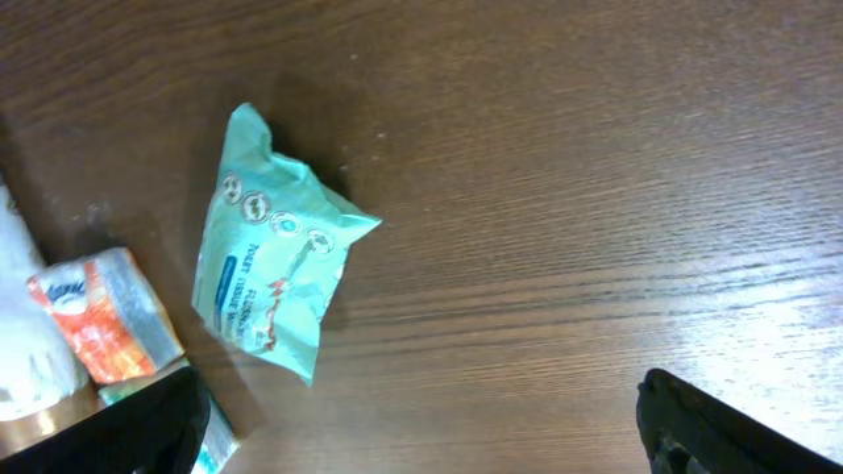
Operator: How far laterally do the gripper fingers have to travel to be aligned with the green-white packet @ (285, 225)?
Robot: About 2.3 in left, I think.
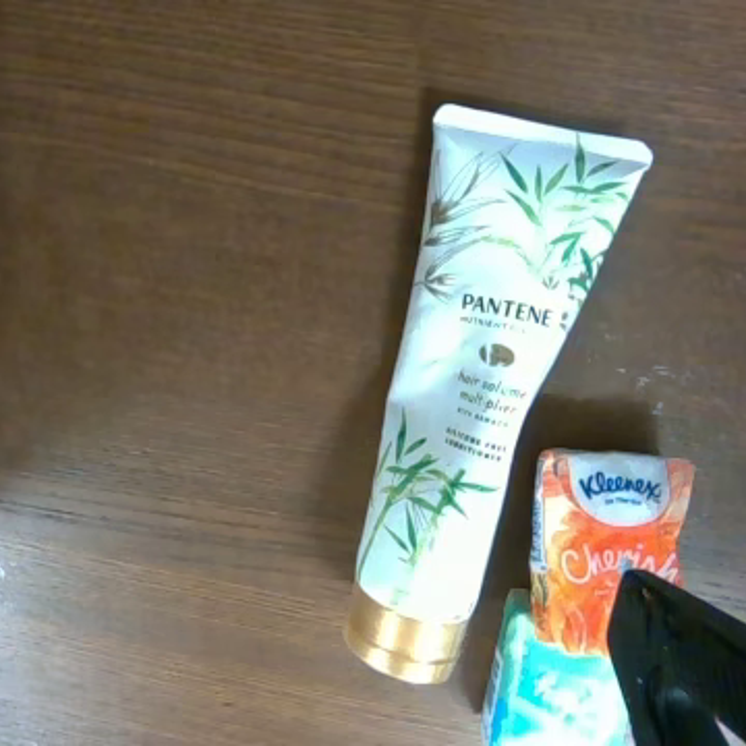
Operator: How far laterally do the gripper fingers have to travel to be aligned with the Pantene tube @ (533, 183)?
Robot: About 3.4 in right, I think.
